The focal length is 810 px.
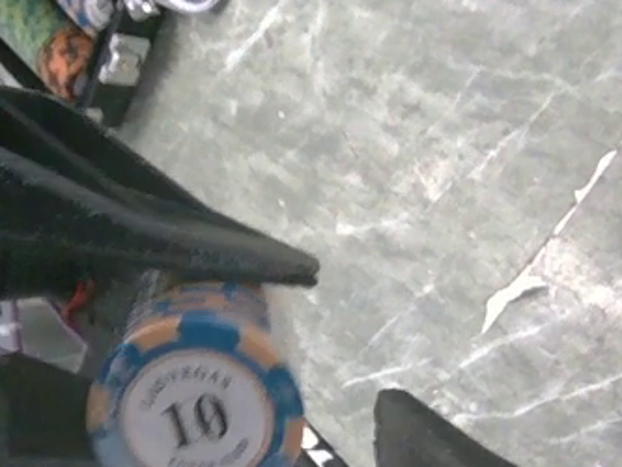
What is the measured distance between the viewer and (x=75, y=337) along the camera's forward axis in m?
0.533

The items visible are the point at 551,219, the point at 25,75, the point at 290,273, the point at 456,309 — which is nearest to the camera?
the point at 290,273

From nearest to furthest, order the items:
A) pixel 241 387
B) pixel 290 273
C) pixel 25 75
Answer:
pixel 241 387 < pixel 290 273 < pixel 25 75

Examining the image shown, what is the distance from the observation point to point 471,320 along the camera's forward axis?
0.355 m

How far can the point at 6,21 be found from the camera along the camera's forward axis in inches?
19.57

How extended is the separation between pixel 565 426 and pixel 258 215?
0.609 ft

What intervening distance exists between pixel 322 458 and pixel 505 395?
0.351ft

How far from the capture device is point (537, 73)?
13.19 inches

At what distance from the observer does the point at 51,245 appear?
14.3 centimetres

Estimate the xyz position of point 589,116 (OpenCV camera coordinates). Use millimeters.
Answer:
(103, -43, 323)

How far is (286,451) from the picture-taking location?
0.484 feet

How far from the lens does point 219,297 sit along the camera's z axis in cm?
15.4

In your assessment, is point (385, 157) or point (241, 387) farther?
point (385, 157)

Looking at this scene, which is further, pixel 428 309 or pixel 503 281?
pixel 428 309

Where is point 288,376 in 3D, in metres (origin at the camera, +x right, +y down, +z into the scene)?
(-0.004, 0.026, 0.144)

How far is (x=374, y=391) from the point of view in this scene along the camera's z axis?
388 millimetres

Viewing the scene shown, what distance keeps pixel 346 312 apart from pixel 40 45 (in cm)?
24.7

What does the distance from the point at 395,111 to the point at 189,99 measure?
0.137m

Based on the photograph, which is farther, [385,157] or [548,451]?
[385,157]

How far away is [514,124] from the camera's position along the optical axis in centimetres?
34.1

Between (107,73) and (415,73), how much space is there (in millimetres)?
180

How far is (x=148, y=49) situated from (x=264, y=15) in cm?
9.1

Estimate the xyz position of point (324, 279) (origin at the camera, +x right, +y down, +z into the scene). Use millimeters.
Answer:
(5, 23, 405)
